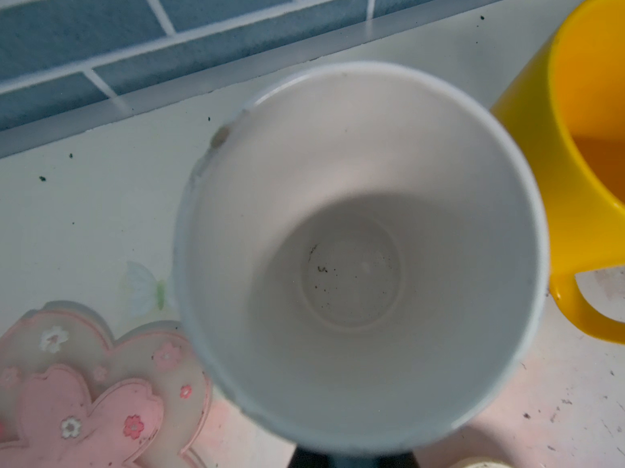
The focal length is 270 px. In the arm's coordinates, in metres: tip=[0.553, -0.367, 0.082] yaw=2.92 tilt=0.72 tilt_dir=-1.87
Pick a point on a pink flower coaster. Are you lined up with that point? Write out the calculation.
Pink flower coaster: pixel (77, 395)
Spot straight below the gripper: (348, 404)
Error right in the picture ≈ -0.139 m
Error up in the picture ≈ -0.009 m (measured parallel to the ground, though from here the point appears above the landing spot)
Picture right, in the arm's axes = (cos(yaw), sin(yaw)) = (cos(2.92), sin(2.92)) = (-0.976, 0.220)
Picture up, in the arm's axes = (-sin(yaw), cos(yaw)) = (-0.220, -0.976)
Move = error right × picture right + error up × picture up = -0.139 × (-0.976, 0.220) + (-0.009) × (-0.220, -0.976) = (0.138, -0.022) m
Target = tip + move = (0.553, -0.367) + (0.138, -0.022) = (0.691, -0.389) m
Length of the move = √(0.138² + (-0.022)²) = 0.140 m
Lined up (within 0.02 m)? 0.140 ≥ 0.02, so no
